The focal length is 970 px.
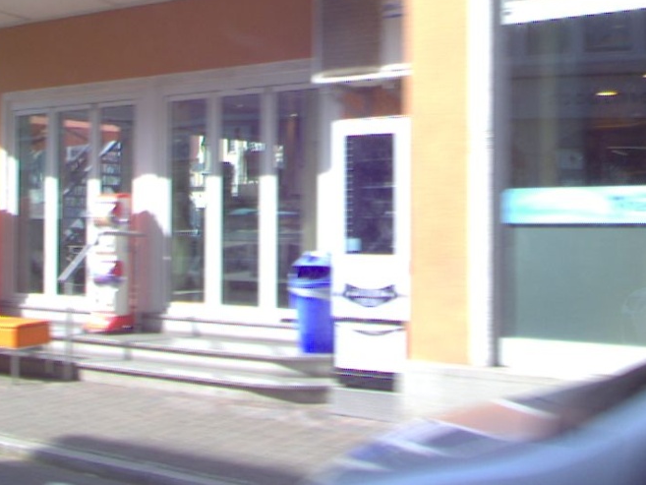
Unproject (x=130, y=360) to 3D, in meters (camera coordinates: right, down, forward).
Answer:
(-1.66, 0.97, 8.41)

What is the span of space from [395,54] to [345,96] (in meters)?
1.01

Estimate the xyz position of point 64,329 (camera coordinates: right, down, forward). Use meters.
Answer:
(-2.52, 0.80, 9.48)

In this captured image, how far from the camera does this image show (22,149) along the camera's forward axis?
34.6 feet

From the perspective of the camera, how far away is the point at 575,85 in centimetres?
726

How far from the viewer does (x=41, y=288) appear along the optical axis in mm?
11009

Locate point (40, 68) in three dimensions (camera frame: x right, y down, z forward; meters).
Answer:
(-2.97, -1.77, 10.12)

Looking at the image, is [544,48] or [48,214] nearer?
[544,48]

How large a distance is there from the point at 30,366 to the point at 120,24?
3.27 meters

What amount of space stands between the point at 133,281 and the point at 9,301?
1954mm

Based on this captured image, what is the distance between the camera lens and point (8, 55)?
34.2ft

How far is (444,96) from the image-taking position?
591cm

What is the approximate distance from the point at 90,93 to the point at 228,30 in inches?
73.5

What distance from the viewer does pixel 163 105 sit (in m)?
9.19

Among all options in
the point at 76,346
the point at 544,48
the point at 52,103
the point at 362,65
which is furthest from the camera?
the point at 52,103

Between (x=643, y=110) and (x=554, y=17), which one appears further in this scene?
(x=643, y=110)

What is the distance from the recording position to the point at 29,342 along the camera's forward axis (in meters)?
8.36

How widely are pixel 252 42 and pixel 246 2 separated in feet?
1.19

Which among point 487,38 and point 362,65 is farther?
point 362,65

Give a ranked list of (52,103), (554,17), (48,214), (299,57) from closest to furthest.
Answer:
(554,17) → (299,57) → (52,103) → (48,214)

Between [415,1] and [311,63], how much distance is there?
7.59ft

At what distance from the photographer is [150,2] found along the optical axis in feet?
30.3

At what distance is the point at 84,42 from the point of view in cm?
973
